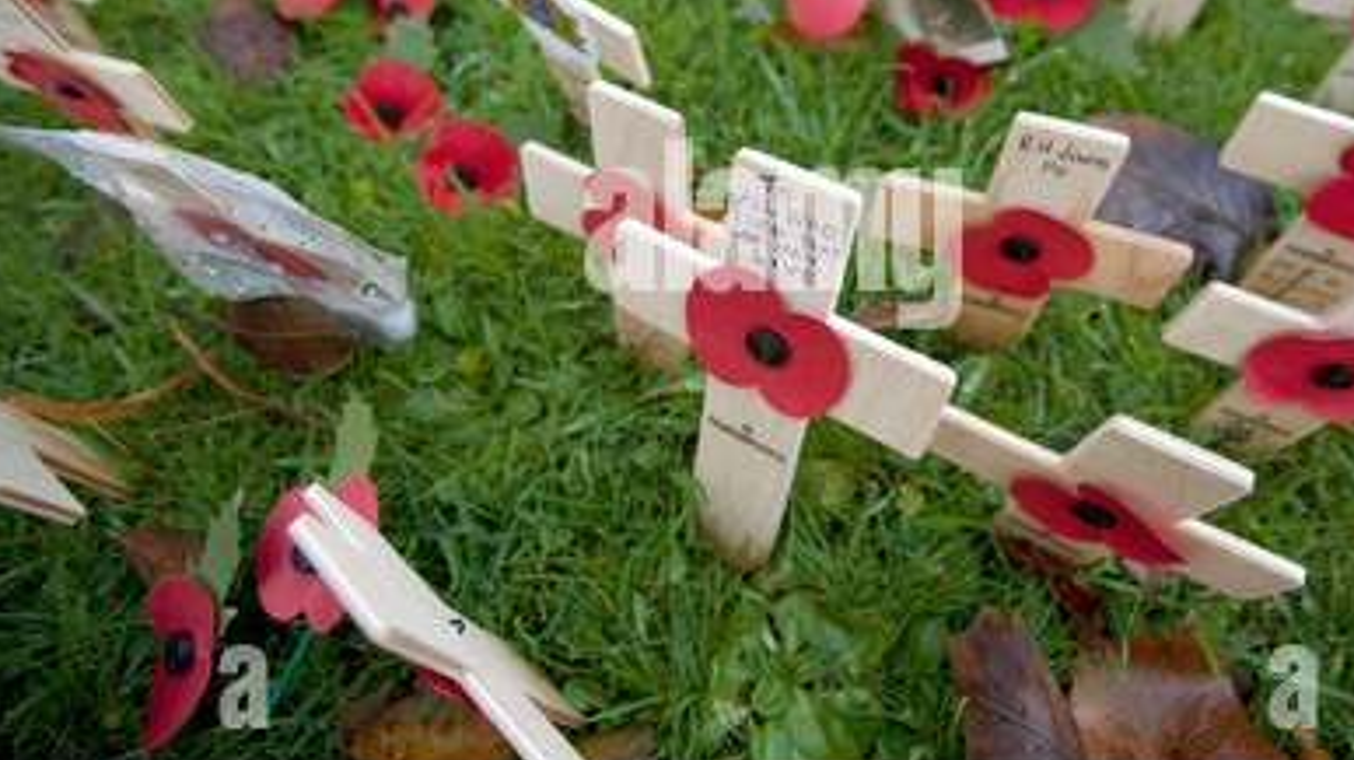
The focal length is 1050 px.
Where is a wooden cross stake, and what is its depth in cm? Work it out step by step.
Pixel: (774, 344)
Endpoints: (736, 155), (767, 558)
Size in the image = sqrt((767 - 736)^2 + (558 - 155)^2) = 404 px
Actual size: about 7.6 cm
Distance from the camera = focal length * actual size / size in the image = 1050 * 7.6 / 404 = 19.8 cm
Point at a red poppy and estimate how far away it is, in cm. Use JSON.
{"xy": [1327, 376], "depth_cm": 23.6}
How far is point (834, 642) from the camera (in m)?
0.240
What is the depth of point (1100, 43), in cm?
33.2
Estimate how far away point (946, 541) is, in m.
0.256
